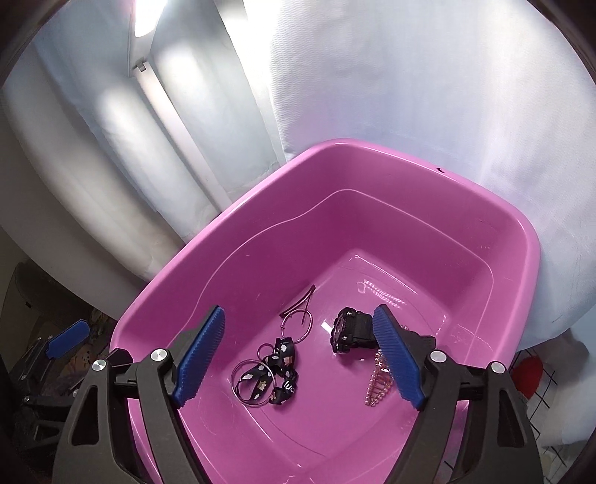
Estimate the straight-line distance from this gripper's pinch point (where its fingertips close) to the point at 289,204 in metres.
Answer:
0.154

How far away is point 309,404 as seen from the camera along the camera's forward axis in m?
0.255

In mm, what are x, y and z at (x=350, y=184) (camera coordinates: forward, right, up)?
(269, 64, 86)

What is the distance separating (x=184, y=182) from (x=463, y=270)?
46.6 centimetres

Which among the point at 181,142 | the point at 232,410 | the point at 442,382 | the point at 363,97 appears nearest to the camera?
the point at 442,382

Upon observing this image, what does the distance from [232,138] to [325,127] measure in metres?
0.229

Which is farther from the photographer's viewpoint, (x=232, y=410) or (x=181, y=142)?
(x=181, y=142)

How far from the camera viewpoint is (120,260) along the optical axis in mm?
358

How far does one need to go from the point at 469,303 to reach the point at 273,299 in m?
0.255

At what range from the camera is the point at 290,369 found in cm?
27.7

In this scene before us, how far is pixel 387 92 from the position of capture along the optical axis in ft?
0.583

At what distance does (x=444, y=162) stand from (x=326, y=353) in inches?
11.03

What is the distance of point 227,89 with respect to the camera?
0.316 metres

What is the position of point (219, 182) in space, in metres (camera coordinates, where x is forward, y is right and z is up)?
(0.423, -0.159, 0.143)

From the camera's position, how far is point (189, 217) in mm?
409

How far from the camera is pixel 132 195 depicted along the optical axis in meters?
0.367

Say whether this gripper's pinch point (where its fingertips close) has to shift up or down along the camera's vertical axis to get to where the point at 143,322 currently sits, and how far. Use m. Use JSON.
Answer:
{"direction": "down", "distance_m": 0.035}

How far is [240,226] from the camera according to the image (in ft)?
0.744

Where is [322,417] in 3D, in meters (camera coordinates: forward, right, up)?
(0.240, 0.030, -0.211)

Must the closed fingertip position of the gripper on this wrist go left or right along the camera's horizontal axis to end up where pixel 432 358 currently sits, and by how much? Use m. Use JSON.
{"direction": "right", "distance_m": 0.048}

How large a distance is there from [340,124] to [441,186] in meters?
0.125

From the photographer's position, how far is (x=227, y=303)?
0.857 ft

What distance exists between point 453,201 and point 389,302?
0.581 feet

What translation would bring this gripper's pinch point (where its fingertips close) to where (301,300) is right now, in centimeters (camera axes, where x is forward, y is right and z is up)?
(21.0, 0.3, -3.3)

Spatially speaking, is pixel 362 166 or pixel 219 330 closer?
pixel 219 330

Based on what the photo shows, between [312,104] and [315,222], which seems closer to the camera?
[312,104]

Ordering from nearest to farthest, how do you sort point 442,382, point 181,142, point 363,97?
point 442,382, point 363,97, point 181,142
